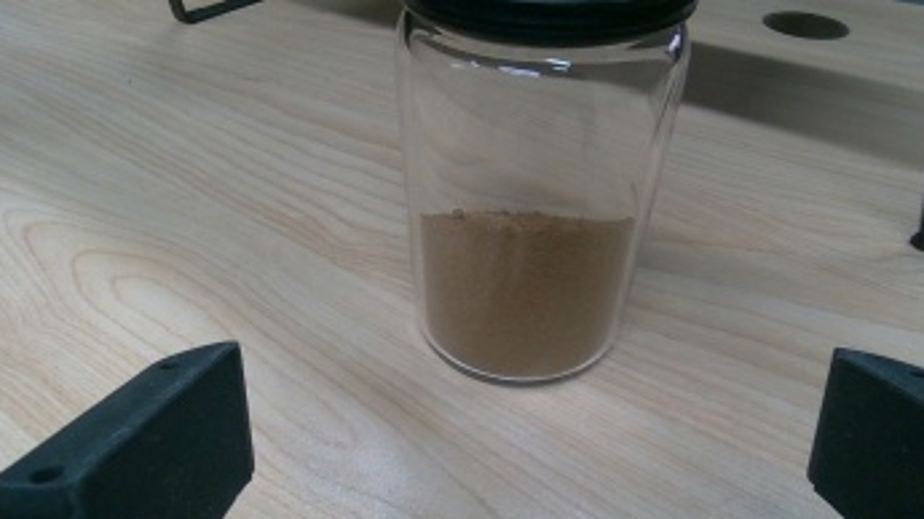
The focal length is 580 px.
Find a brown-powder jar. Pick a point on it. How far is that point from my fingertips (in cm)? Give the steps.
Where the fingertips would meet: pixel (522, 366), depth ~ 11.2 cm
Brown-powder jar: pixel (539, 201), depth ~ 9.5 cm
Forward = object depth - fingertip depth = 9.5 - 11.2 = -1.7 cm
Right of the fingertips ~ 0.1 cm
Down from the fingertips ~ -2.8 cm
Total distance = sqrt(forward**2 + right**2 + down**2) = sqrt((-1.7)**2 + 0.1**2 + (-2.8)**2) = 3.3 cm
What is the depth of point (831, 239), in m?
0.16
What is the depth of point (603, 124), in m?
0.09
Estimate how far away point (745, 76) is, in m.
0.24
